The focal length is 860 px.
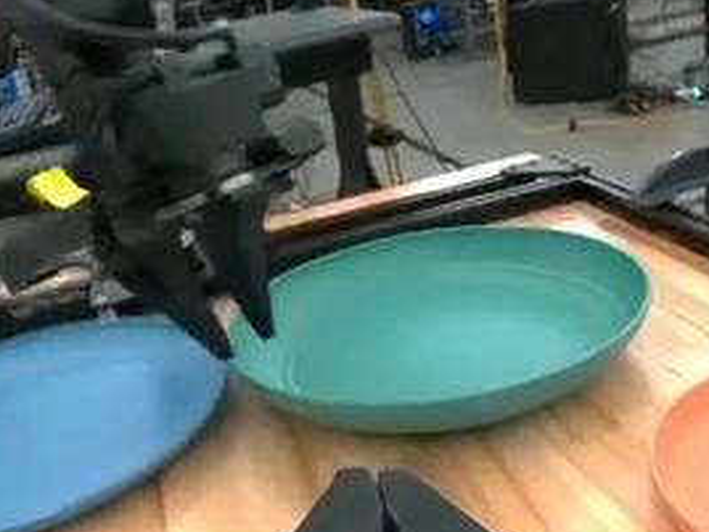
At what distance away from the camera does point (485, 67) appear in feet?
17.596

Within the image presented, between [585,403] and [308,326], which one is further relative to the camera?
[308,326]

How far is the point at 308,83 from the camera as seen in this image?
1118mm

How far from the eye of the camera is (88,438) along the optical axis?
49.4 centimetres

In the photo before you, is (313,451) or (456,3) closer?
(313,451)

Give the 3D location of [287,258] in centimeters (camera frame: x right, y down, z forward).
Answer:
(-5.7, -0.5, 71.2)

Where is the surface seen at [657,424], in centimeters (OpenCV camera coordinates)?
(13.5, 7.2, 38.6)

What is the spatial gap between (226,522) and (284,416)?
0.098 metres

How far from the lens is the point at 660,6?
4.704m

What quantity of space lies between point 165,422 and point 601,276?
10.89 inches

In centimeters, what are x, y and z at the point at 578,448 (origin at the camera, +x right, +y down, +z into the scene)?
(10.7, 8.8, 41.1)

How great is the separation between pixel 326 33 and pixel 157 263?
0.758 meters

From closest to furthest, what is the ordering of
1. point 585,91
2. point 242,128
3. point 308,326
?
point 242,128, point 308,326, point 585,91

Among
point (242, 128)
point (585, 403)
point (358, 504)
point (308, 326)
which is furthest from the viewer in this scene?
point (308, 326)

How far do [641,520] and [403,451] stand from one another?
125 millimetres

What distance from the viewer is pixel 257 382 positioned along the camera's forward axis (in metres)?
0.457

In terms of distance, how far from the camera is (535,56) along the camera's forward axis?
14.172ft

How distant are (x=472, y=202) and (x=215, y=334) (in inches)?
14.69

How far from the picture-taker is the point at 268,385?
453 mm

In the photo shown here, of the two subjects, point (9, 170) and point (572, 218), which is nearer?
point (572, 218)

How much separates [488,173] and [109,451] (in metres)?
0.502

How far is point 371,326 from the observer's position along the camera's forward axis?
567 mm

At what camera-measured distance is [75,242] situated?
1.261ft
